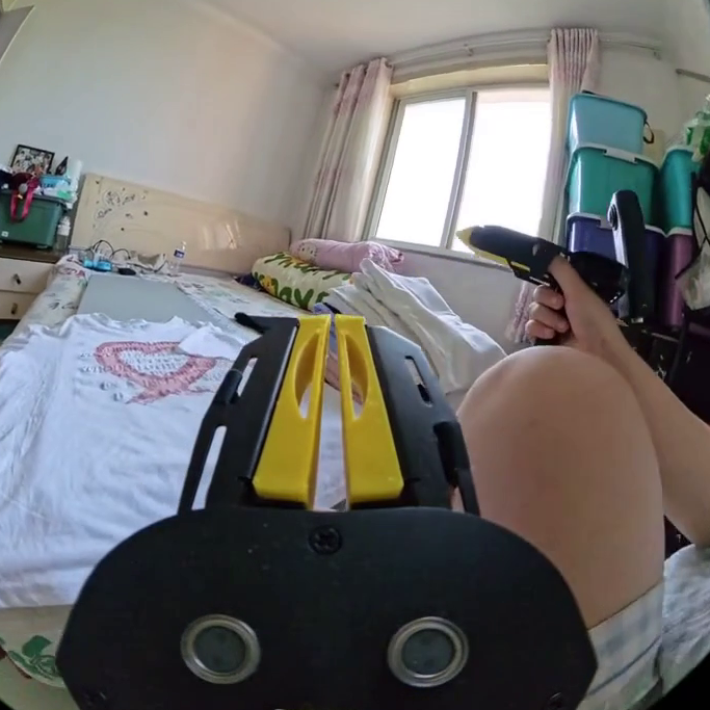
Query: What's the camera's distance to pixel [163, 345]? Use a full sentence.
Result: Pixel [163, 345] lies at roughly 0.65 m from the camera.
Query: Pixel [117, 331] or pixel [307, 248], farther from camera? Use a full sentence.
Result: In this photo, of pixel [117, 331] and pixel [307, 248], the more distant one is pixel [307, 248].
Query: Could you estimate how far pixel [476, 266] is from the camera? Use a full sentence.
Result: Looking through the camera, pixel [476, 266] is about 2.05 m away.
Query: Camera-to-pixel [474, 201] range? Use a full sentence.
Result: From the lens, pixel [474, 201] is about 2.18 m away.
